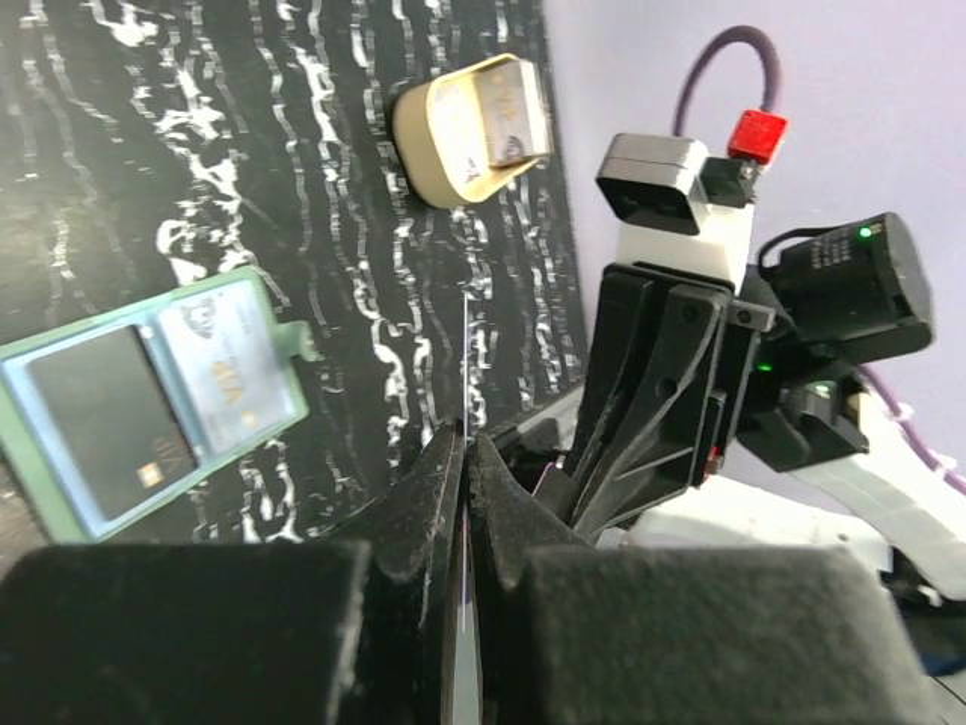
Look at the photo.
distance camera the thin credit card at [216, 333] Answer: 340 mm
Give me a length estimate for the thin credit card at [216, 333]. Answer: 91 mm
